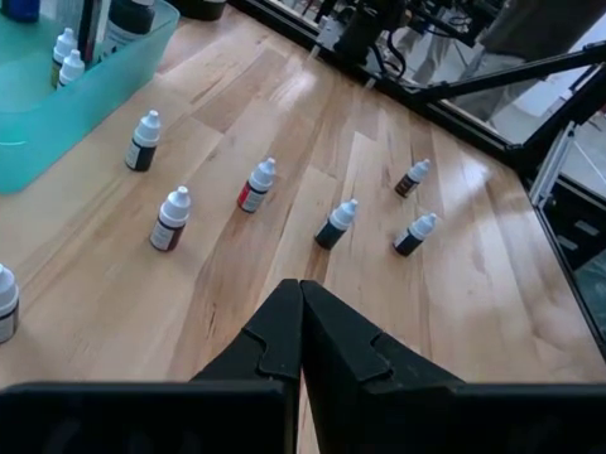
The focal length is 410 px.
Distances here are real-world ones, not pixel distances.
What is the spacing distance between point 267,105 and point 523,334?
35.8 centimetres

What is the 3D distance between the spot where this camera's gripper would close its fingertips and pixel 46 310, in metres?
0.162

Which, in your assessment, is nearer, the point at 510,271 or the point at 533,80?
the point at 510,271

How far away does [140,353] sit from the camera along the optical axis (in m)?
0.209

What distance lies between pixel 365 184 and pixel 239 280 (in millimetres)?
227

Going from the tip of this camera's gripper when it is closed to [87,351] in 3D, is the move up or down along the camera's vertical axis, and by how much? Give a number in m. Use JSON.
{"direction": "down", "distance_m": 0.042}

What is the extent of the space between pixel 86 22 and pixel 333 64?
0.459 m

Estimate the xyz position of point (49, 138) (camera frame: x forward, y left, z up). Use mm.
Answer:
(244, 160, 56)

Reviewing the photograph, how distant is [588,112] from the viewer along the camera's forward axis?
685 millimetres

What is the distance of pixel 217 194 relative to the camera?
327 mm

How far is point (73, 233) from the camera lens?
238 millimetres

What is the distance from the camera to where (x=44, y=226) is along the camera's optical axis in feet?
0.759

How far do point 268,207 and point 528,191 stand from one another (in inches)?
21.20

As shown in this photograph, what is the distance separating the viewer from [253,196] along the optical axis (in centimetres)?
31.9

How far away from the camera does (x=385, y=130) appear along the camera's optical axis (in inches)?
23.46

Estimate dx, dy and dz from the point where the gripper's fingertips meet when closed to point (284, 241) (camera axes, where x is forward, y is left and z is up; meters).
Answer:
(0.218, 0.016, 0.009)

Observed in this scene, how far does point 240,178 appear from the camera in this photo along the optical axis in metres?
0.357

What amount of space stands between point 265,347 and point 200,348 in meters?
0.176

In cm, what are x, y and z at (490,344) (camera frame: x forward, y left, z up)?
(36.3, -16.0, -10.2)

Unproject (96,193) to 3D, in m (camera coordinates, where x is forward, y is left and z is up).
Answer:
(0.267, 0.141, 0.023)

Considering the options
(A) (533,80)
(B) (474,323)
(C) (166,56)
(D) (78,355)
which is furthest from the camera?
(A) (533,80)

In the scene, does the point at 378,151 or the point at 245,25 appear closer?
the point at 378,151

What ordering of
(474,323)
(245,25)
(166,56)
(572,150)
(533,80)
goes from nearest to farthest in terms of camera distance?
(474,323) < (166,56) < (245,25) < (533,80) < (572,150)

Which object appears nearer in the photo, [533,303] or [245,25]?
[533,303]

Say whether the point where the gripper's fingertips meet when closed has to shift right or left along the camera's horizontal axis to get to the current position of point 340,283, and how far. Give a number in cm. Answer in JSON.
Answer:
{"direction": "right", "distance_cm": 2.8}

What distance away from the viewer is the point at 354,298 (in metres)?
0.321

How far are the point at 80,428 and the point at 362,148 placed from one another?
0.509m
